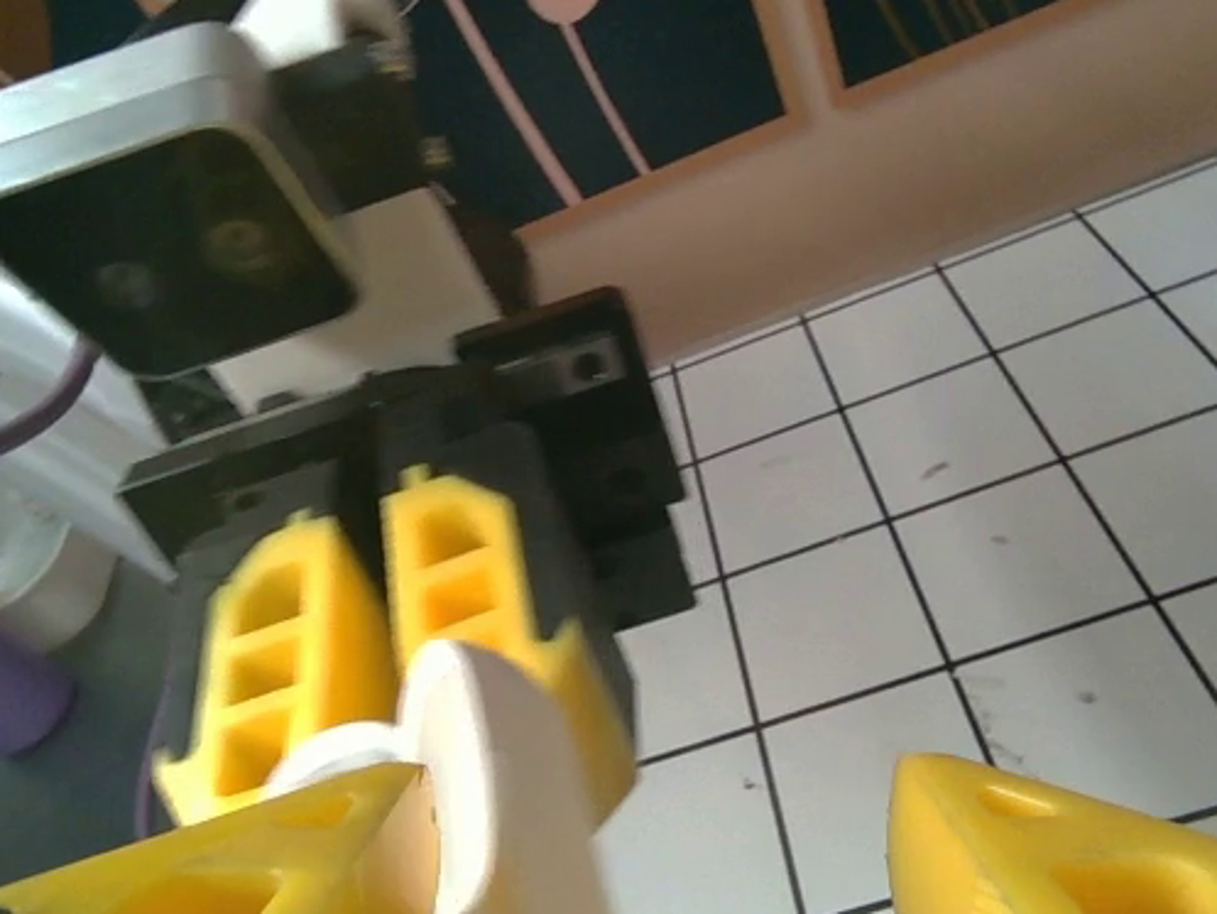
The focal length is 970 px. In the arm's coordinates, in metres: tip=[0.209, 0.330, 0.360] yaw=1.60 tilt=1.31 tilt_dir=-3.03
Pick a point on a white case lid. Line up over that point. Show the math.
White case lid: pixel (500, 824)
Going straight down, the gripper lands: below the picture
Gap right in the picture ~ -0.014 m
Gap up in the picture ~ -0.003 m
Picture right, in the arm's axes = (cos(yaw), sin(yaw)) = (cos(1.60), sin(1.60)) = (-0.029, 1.000)
Picture up, in the arm's axes = (-sin(yaw), cos(yaw)) = (-1.000, -0.029)
Move = gap right * picture right + gap up * picture up = -0.014 * (-0.029, 1.000) + (-0.003) * (-1.000, -0.029) = (0.003, -0.014) m
Target = tip + move = (0.209, 0.330) + (0.003, -0.014) = (0.212, 0.316) m
Distance to move = sqrt(0.003**2 + (-0.014)**2) = 0.014 m
Already lined up (within 0.02 m)? 0.014 < 0.02, so yes
